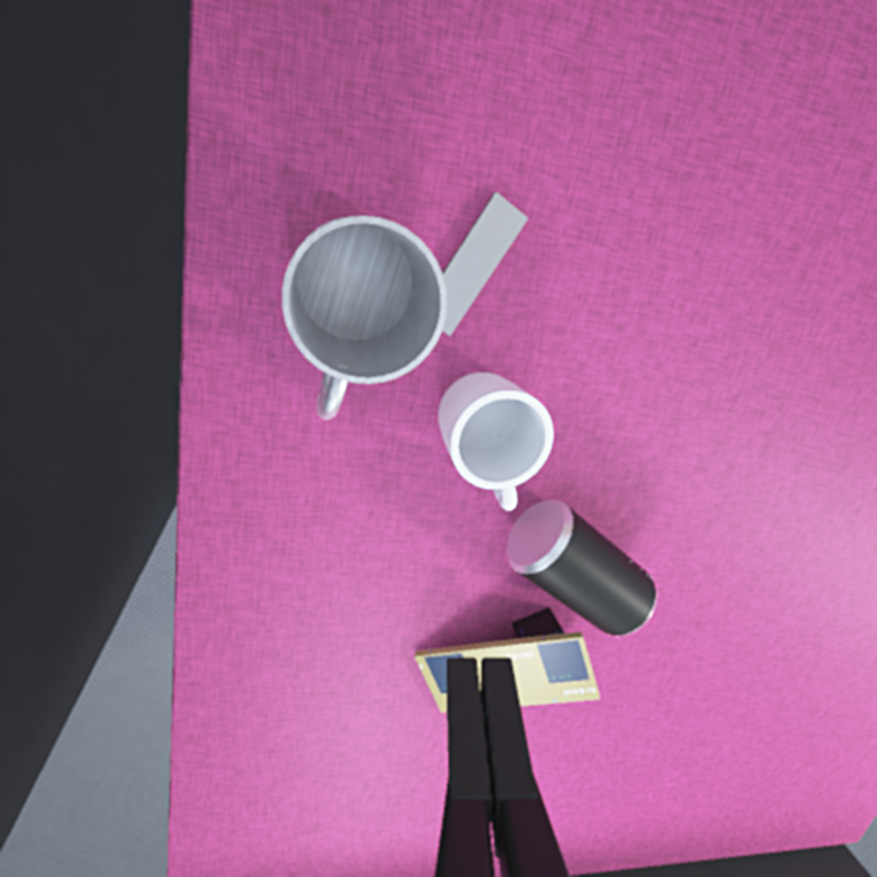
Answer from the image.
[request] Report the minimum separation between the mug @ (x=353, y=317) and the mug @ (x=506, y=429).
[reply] ~2.2 inches
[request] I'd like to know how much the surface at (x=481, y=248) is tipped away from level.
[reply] ~0 degrees
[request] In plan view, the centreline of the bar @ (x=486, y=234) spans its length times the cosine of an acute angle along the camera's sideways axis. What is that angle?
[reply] ~55 degrees
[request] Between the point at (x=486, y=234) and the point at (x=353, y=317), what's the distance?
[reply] ~4.1 inches
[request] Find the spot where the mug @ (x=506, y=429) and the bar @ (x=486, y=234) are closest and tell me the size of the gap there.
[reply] ~1.3 inches
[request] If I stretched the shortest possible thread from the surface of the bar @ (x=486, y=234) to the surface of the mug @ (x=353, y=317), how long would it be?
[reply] ~0.2 inches
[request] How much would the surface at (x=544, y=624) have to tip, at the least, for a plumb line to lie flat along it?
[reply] ~0 degrees
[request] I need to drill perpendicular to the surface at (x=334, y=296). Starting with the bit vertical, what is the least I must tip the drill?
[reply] ~0 degrees
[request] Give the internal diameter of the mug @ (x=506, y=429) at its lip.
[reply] ~2.4 inches
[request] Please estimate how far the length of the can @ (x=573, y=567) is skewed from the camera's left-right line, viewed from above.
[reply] ~43 degrees
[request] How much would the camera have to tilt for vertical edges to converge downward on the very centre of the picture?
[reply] ~25 degrees
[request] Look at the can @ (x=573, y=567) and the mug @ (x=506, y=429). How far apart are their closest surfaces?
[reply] ~1.4 inches
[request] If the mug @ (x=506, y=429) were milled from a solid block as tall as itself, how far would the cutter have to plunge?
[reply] ~2.0 inches
